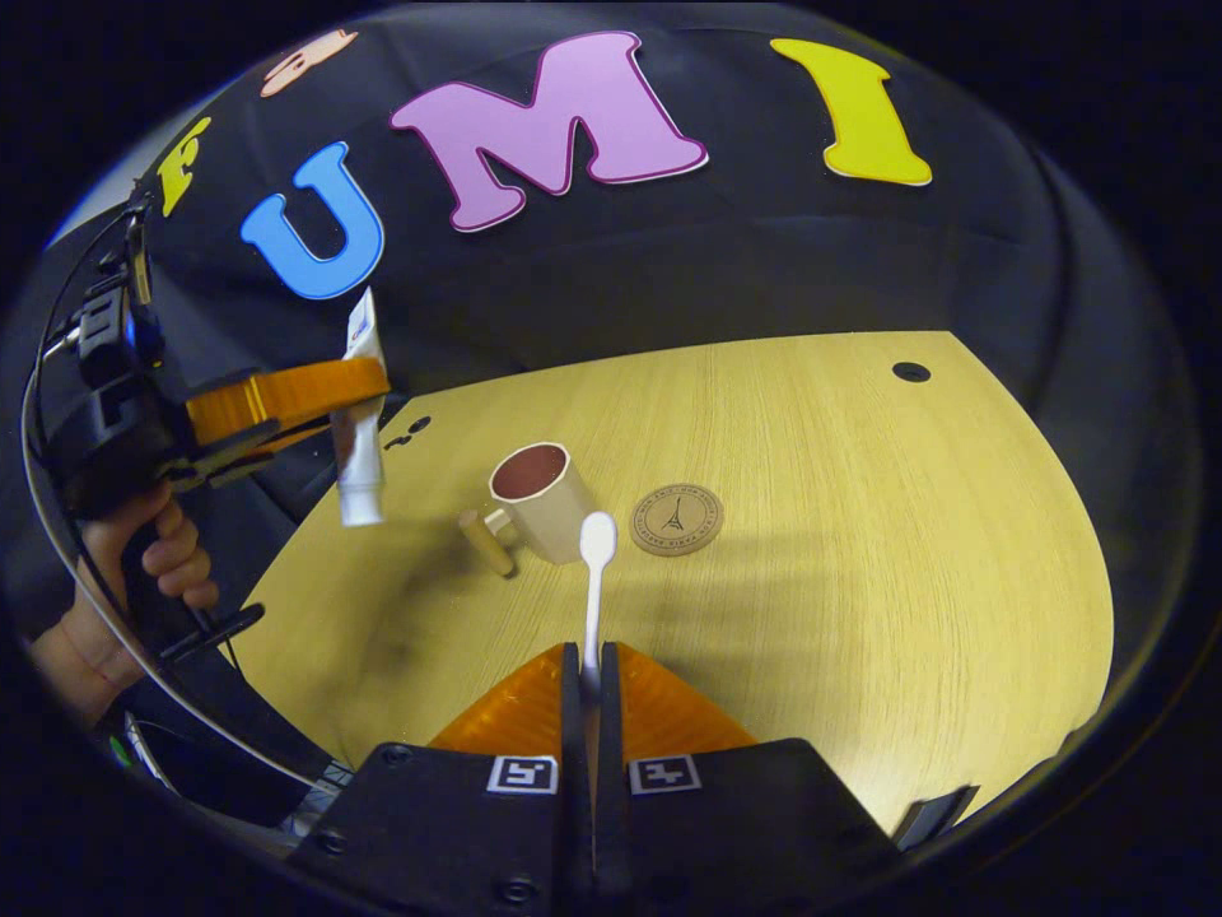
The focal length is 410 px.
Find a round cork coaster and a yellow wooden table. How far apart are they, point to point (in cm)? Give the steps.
Round cork coaster: pixel (676, 518), depth ~ 37.3 cm
Yellow wooden table: pixel (839, 535), depth ~ 28.9 cm
Gap across the image ~ 12.7 cm
Depth gap = 37.3 - 28.9 = 8.4 cm
Distance = sqrt(gap across the image**2 + depth gap**2) = sqrt(12.7**2 + 8.4**2) = 15.2 cm
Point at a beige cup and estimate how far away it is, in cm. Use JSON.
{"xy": [539, 497], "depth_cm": 32.6}
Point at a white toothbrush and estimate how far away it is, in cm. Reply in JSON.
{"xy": [596, 557], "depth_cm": 15.6}
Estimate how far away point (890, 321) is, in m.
0.456
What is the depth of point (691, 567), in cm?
32.8
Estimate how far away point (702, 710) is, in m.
0.084
